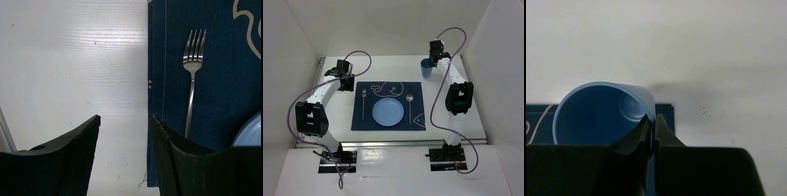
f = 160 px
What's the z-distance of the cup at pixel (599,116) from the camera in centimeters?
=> The estimated depth of the cup at pixel (599,116) from the camera is 18.2 cm.
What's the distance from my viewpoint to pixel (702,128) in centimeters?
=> Seen from the camera, pixel (702,128) lies at a depth of 33.5 cm.
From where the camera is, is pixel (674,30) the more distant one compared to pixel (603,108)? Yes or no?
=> yes
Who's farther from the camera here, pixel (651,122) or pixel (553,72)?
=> Looking at pixel (651,122) and pixel (553,72), the one further back is pixel (553,72).
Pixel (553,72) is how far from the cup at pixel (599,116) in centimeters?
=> Straight-line distance, the cup at pixel (599,116) to pixel (553,72): 21.7 cm.
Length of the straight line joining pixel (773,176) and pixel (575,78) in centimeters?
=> Measured point to point, pixel (773,176) and pixel (575,78) are 46.8 cm apart.
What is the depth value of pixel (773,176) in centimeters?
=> The estimated depth of pixel (773,176) from the camera is 34.2 cm.
